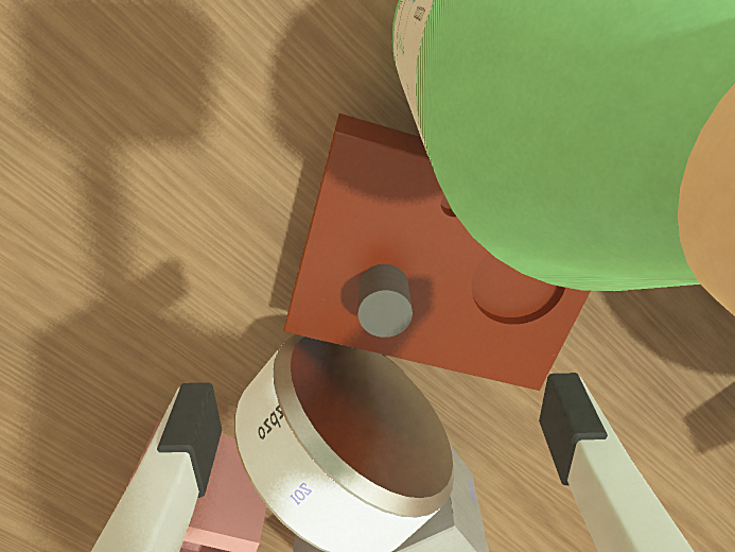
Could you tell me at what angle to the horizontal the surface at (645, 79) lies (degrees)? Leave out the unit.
60
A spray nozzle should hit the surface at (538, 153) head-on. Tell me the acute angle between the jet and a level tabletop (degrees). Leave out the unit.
30
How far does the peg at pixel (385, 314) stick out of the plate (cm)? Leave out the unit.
2
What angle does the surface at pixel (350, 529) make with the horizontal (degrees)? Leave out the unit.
4
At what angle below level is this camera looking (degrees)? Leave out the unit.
63
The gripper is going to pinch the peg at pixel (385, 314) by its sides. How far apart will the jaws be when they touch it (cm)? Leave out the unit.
2
